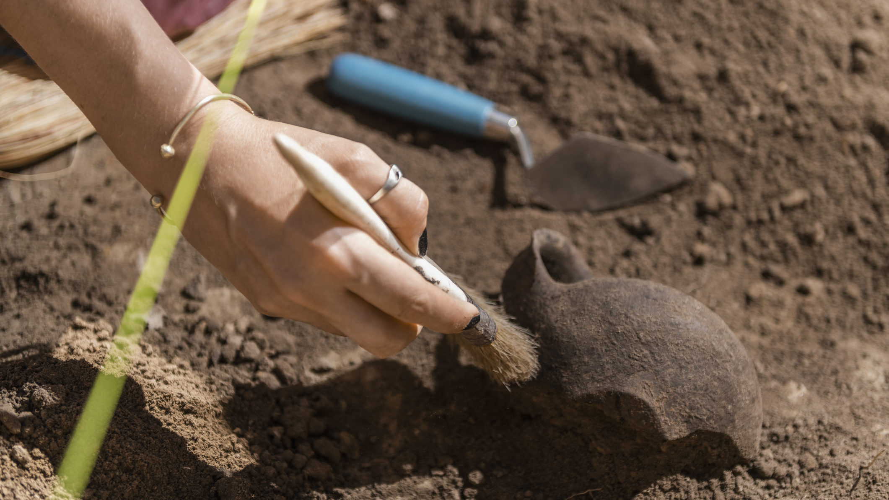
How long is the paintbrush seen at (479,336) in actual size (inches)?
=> 6.6 inches
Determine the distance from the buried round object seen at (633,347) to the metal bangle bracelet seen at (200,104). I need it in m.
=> 0.243 meters
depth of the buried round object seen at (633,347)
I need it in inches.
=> 15.2 inches
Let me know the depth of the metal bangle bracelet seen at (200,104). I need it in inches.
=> 14.0 inches
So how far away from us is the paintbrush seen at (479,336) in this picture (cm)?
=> 38.5 centimeters
